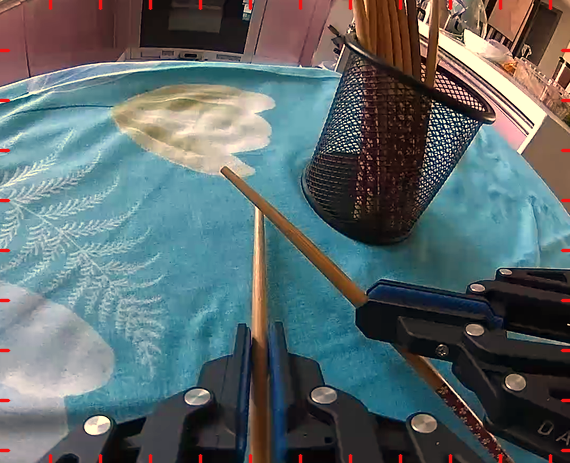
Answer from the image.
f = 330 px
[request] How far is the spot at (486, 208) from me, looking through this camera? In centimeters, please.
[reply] 26.4 cm from the camera.
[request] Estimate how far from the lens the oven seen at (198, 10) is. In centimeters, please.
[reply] Its depth is about 179.1 cm.
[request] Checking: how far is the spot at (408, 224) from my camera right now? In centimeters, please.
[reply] Maybe 18.9 cm.
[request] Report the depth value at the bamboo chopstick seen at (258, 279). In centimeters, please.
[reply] Approximately 14.2 cm.
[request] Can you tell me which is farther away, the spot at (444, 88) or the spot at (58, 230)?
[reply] It's the spot at (444, 88).
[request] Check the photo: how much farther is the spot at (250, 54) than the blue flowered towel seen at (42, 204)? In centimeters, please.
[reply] About 198.7 cm further away.
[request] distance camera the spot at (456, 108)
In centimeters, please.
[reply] 11.9 cm.
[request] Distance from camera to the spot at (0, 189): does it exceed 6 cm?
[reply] Yes.
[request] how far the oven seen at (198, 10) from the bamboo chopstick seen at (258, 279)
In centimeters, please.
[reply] I get 232.7 cm.
